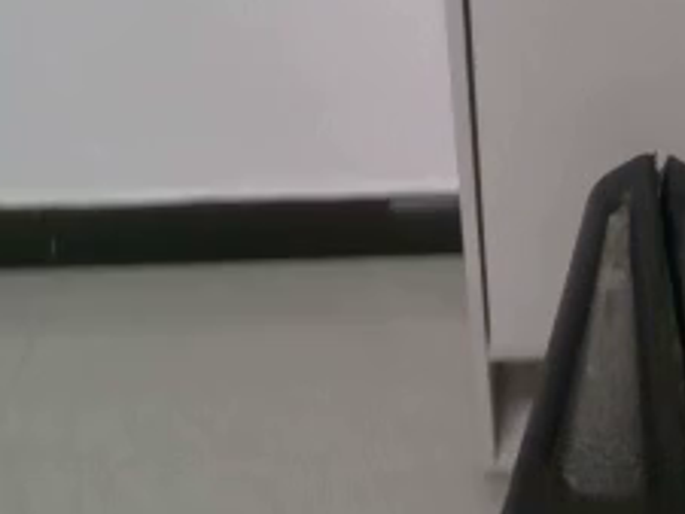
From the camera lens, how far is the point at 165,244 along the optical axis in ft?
3.041

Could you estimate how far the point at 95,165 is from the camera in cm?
89.4

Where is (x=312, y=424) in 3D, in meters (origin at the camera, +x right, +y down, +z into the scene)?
(-0.019, 0.129, 0.797)

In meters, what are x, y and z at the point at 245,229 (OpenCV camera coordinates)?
(-0.079, -0.024, 0.909)

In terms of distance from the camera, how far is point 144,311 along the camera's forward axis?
0.909 meters

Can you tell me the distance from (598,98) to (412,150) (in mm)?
358

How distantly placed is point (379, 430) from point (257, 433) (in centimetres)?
9.3

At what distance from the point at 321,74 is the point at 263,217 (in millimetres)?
148

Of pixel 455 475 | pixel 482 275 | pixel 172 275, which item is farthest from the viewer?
pixel 172 275

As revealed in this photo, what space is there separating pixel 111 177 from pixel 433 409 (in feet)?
1.112

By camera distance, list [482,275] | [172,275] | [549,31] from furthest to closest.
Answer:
[172,275]
[482,275]
[549,31]

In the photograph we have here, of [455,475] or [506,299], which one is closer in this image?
[506,299]

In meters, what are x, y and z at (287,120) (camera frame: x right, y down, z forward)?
(-0.040, -0.112, 0.844)

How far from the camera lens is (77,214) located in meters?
0.919

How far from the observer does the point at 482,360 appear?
0.630m

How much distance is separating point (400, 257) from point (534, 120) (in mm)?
407

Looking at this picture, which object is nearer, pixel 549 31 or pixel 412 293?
pixel 549 31

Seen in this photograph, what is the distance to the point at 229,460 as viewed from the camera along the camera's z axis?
784 mm

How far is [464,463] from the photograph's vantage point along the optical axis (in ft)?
2.442

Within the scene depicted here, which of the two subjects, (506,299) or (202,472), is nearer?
(506,299)

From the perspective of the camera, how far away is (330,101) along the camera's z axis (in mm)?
826

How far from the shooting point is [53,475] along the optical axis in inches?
31.70

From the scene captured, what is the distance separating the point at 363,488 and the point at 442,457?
0.200 ft
